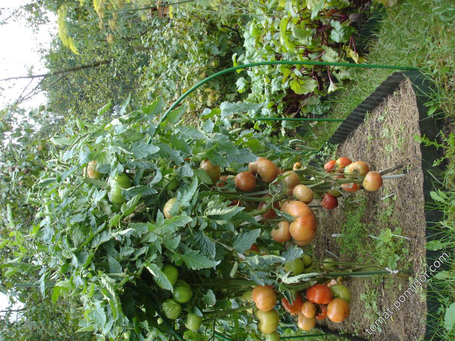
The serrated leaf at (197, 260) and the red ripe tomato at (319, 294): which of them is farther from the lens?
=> The red ripe tomato
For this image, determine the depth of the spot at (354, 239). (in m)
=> About 1.558 m
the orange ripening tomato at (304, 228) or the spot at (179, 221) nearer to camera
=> The spot at (179, 221)
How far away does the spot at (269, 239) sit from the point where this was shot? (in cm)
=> About 127.5 cm
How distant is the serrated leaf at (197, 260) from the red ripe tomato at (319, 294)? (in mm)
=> About 406 mm
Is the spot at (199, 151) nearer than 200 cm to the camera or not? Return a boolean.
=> True
